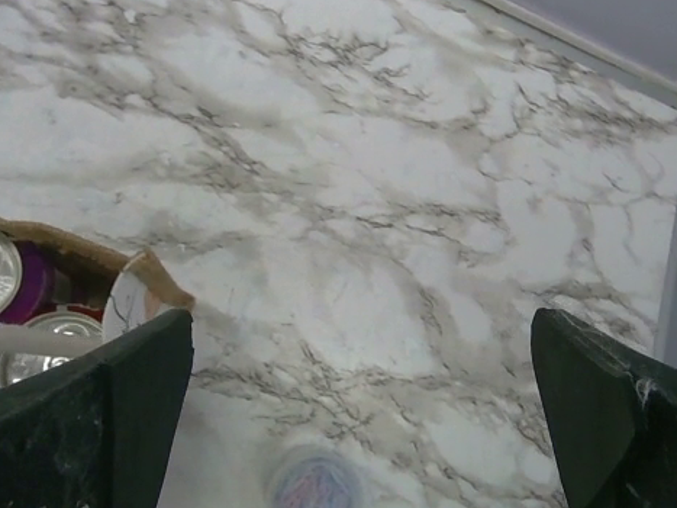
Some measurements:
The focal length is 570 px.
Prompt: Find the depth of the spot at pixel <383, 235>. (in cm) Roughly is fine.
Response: I'd say 46 cm.

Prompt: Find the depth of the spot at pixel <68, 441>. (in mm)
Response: Close to 93 mm.

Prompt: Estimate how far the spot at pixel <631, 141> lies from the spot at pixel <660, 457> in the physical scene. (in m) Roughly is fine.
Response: 0.53 m

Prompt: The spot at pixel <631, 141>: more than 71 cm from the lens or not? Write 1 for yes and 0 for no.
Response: 0

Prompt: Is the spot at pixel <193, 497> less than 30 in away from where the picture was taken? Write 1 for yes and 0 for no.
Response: 1

